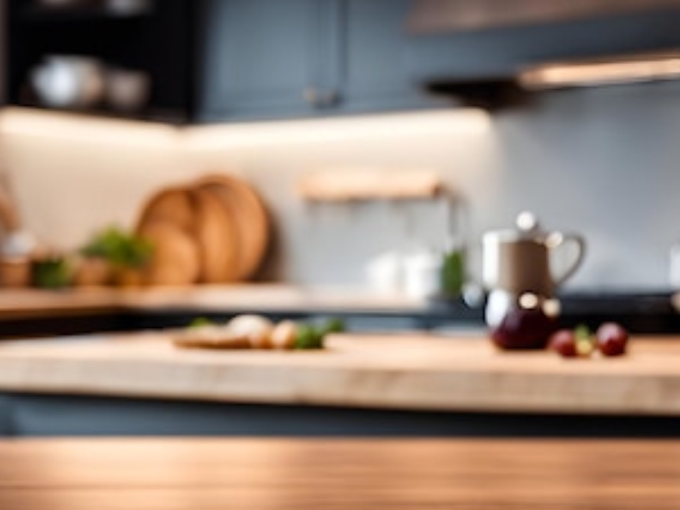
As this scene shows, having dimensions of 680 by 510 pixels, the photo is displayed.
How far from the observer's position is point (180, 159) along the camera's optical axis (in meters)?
6.91

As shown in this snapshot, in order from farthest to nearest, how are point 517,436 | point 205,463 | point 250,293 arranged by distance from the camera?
point 250,293 → point 517,436 → point 205,463

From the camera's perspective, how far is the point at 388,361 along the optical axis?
9.68 ft

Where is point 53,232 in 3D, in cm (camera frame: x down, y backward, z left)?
(-8, -633, 105)

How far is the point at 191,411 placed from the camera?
3.13 metres

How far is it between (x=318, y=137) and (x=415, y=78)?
777mm

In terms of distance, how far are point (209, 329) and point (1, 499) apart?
191 centimetres

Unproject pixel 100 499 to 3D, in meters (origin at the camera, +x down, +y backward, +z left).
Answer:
(0.21, -1.44, 0.20)

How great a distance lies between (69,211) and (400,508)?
5143 mm

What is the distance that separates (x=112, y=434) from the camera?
321cm

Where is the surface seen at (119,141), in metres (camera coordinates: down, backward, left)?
(-0.44, -6.66, 0.85)

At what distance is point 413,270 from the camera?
598 centimetres

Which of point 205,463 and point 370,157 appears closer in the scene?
point 205,463

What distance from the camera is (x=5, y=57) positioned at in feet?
19.5

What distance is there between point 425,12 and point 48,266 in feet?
5.13

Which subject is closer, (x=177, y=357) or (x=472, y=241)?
(x=177, y=357)

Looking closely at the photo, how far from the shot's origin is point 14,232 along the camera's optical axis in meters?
6.05

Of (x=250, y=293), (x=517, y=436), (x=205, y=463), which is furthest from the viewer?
(x=250, y=293)

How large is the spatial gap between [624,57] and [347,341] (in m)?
2.21

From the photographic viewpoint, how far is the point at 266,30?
251 inches

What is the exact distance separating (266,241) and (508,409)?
3.96m

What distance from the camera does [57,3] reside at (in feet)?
19.6
